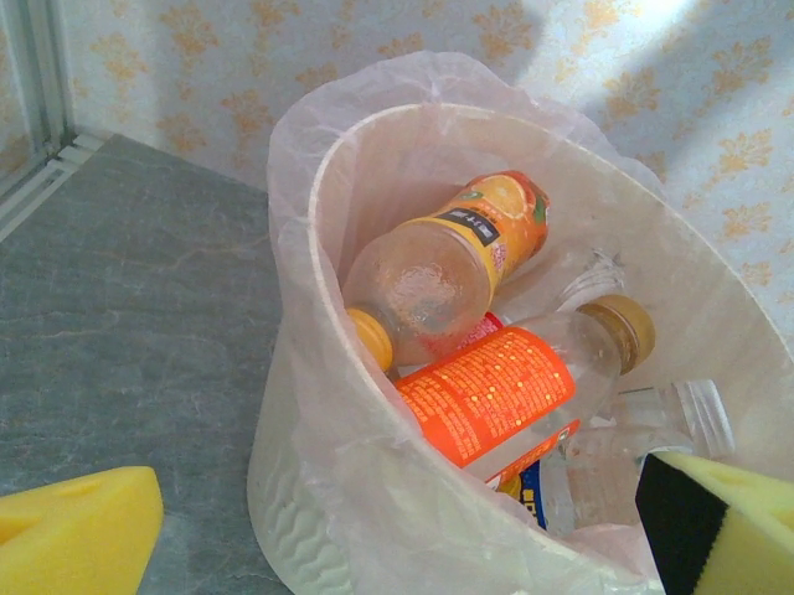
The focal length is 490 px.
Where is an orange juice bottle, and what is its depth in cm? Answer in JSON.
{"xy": [419, 285], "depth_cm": 21.5}
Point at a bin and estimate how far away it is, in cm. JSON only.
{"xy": [360, 508], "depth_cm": 16.0}
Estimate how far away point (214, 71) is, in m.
0.518
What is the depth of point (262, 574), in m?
0.365
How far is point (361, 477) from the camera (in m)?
0.154
